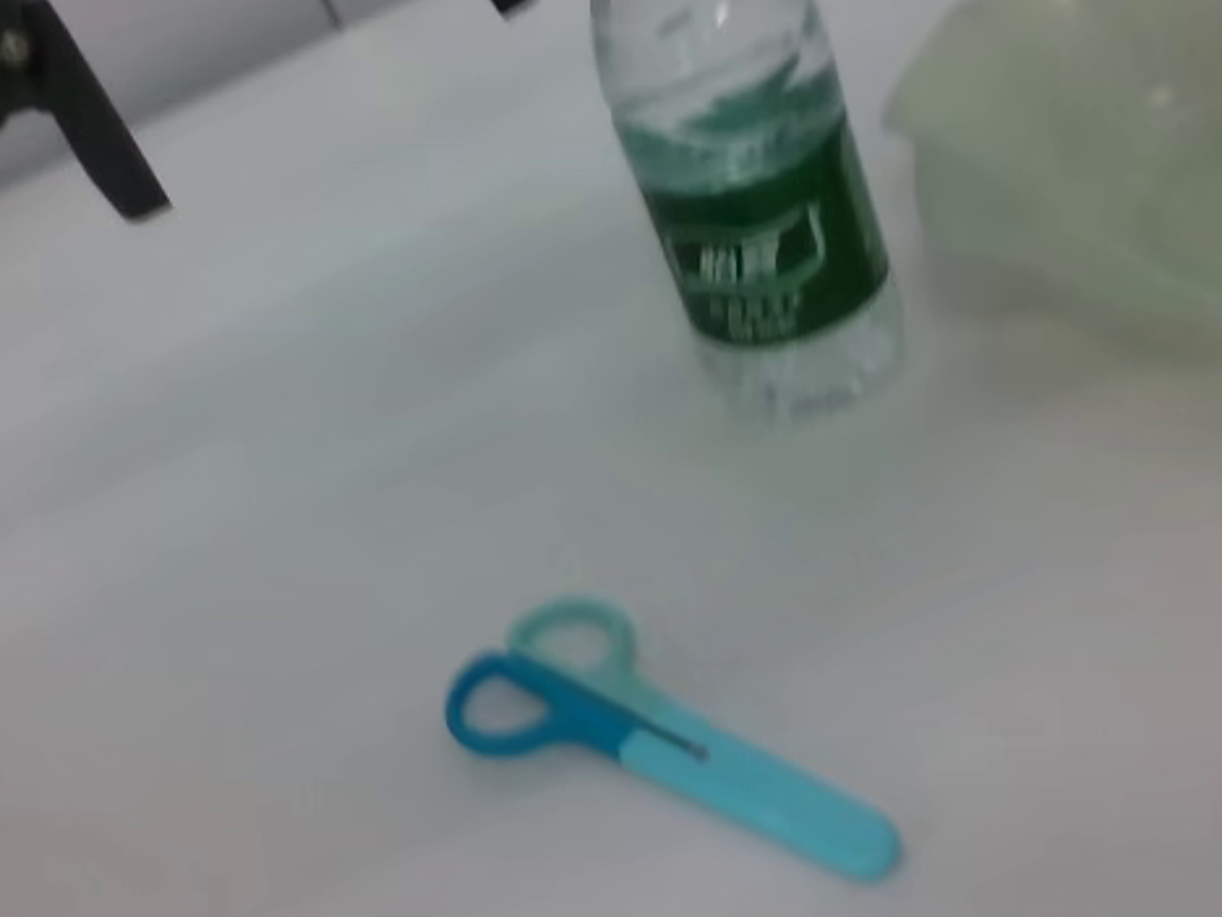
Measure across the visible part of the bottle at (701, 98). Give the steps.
Physical size ≈ 5.7 cm
Endpoints: (615, 127), (830, 55)
Size in pixels = sqrt((830 - 615)^2 + (127 - 55)^2) = 227 px
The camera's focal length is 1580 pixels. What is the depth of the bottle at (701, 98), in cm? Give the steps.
Distance = focal length * physical size / size in pixels = 1580 * 5.7 / 227 = 39.7 cm
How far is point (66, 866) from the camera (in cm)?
40.4
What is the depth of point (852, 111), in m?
0.583
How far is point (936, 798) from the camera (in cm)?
33.3
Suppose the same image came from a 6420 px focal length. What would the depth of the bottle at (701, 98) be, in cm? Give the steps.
Distance = focal length * physical size / size in pixels = 6420 * 5.7 / 227 = 161.2 cm
